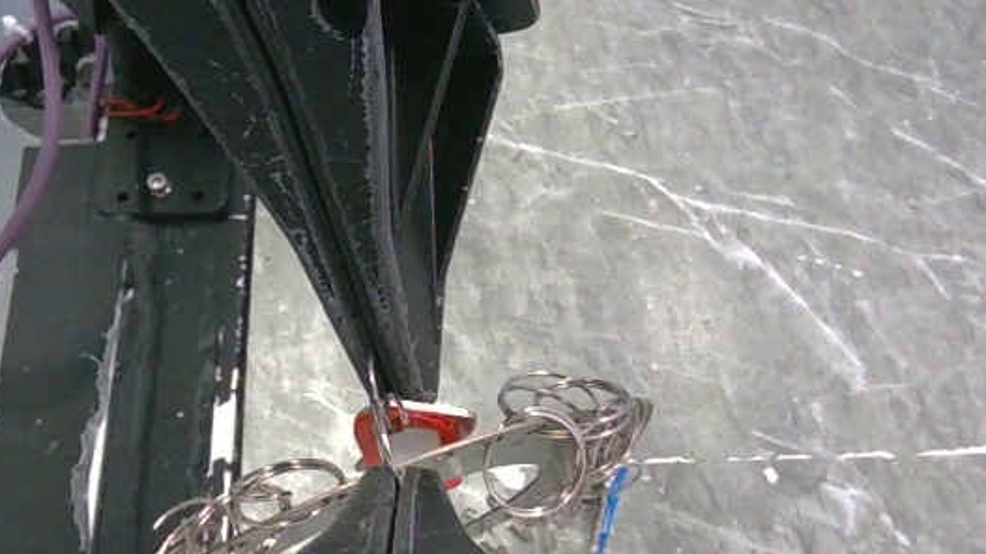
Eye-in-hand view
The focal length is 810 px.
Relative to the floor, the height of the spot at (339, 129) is 26.7 centimeters.
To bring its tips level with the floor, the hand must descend 23.0 centimeters.
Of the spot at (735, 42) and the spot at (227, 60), the spot at (227, 60) is higher.
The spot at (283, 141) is 26.4 centimeters above the floor.
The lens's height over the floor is 37.6 centimeters.
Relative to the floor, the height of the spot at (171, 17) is 27.9 centimeters.
